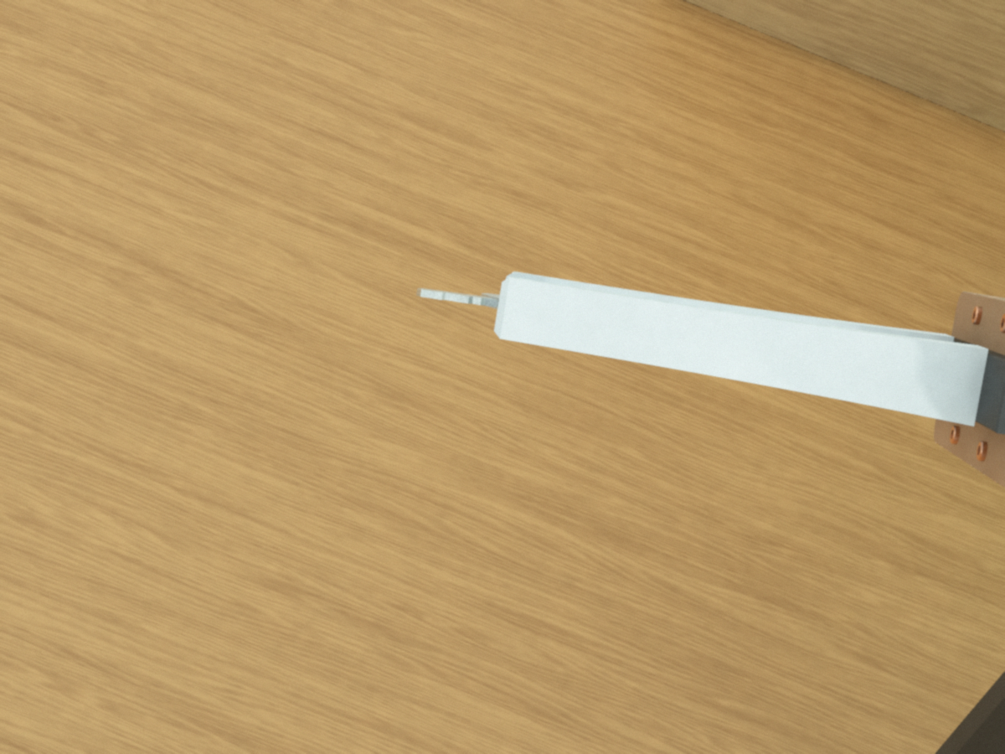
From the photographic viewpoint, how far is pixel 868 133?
2.423m

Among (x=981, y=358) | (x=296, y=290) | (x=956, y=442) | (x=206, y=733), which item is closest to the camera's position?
(x=981, y=358)

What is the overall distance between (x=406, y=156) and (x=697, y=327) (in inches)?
67.53

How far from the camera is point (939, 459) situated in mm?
2088

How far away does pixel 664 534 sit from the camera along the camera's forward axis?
75.56 inches

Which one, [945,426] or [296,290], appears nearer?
[945,426]

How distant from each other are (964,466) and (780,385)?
1670mm

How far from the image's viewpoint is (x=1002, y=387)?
0.453m

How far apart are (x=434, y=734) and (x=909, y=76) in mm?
1183

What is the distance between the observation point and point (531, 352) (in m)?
2.030

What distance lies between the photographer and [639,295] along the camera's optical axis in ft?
1.697

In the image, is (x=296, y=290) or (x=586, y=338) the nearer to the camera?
(x=586, y=338)

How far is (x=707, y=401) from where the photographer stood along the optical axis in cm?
205.1

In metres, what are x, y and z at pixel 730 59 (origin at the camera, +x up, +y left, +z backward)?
(0.393, -0.283, -2.446)

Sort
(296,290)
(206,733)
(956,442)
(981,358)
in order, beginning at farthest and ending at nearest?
(296,290), (206,733), (956,442), (981,358)

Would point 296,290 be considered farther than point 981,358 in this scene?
Yes

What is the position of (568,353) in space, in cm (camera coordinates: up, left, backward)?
(2.4, -6.8, -204.2)

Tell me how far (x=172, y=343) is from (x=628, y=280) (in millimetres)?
516

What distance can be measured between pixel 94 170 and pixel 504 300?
161.5 cm

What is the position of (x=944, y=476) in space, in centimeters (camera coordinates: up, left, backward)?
(-10.4, -46.4, -207.4)

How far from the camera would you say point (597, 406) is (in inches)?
78.93

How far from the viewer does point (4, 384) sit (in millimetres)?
1823

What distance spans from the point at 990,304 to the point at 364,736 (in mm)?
1244
